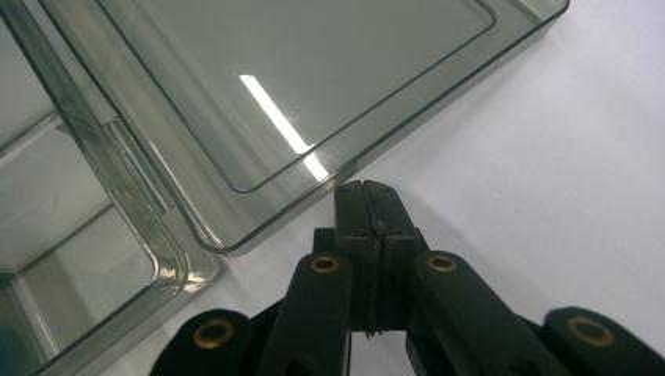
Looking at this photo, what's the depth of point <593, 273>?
That's 10.1 cm.

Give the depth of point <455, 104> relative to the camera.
Around 11.7 cm.

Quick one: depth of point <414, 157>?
Point <414, 157> sits about 11.4 cm away.

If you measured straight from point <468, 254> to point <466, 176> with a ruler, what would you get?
Around 2.5 cm, point to point.

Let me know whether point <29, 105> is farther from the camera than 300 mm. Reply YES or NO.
NO

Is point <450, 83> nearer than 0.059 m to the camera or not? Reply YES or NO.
NO

